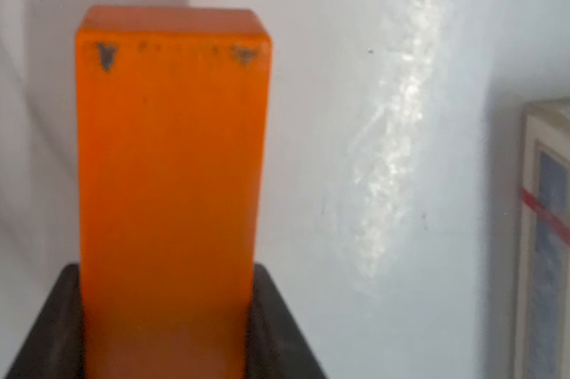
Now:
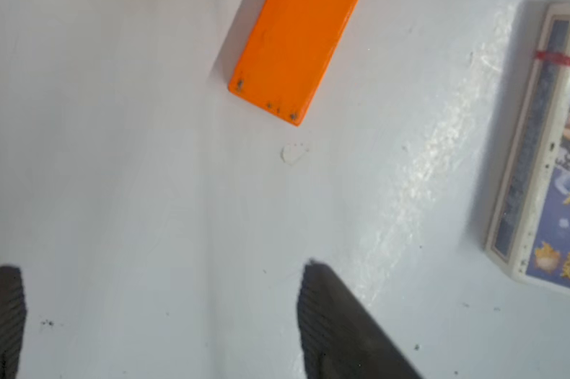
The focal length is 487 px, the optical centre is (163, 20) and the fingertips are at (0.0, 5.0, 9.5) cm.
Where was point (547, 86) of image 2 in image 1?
[554, 267]
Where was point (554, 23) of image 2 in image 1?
[541, 156]
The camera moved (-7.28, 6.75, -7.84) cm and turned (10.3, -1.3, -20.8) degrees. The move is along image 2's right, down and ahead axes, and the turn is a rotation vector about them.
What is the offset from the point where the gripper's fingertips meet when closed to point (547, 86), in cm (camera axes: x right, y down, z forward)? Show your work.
In image 1: (554, 267)
Lens distortion: small
Without the rotation = (554, 267) rotated by (-10.3, 1.3, 20.8) degrees = (483, 549)
Parallax in y = 549 - 86 = 463 px
Pixels from centre = 549 - 20 = 529 px
Depth = (focal length * move down - pixels from centre * move ahead) / parallax = (487 * 6.75 - 529 * (-7.84)) / 463 = (3287.25 - (-4147.36)) / 463 = 7434.61 / 463 = 16.1 cm
Right of the camera = (x - centre x) * depth / focal length = (547 - 163) * 16.1 / 487 = 12.7 cm
Down from the camera = (y - centre y) * depth / focal length = (86 - 20) * 16.1 / 487 = 2.2 cm
From the fingertips = (right, down, depth) - fingertips = (12.7, 2.2, 16.1) - (0.0, 5.0, 9.5) = (12.7, -2.8, 6.6) cm
Between the fingers? no
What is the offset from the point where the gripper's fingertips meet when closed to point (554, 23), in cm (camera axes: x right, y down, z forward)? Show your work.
In image 1: (541, 156)
Lens distortion: small
Without the rotation = (541, 156) rotated by (-10.3, 1.3, 20.8) degrees = (499, 406)
Parallax in y = 406 - 23 = 383 px
Pixels from centre = 406 - 20 = 386 px
Depth = (focal length * move down - pixels from centre * move ahead) / parallax = (487 * 6.75 - 386 * (-7.84)) / 383 = (3287.25 - (-3026.24)) / 383 = 6313.49 / 383 = 16.5 cm
Right of the camera = (x - centre x) * depth / focal length = (554 - 163) * 16.5 / 487 = 13.2 cm
Down from the camera = (y - centre y) * depth / focal length = (23 - 20) * 16.5 / 487 = 0.1 cm
From the fingertips = (right, down, depth) - fingertips = (13.2, 0.1, 16.5) - (0.0, 5.0, 9.5) = (13.2, -4.9, 7.0) cm
Between the fingers? no
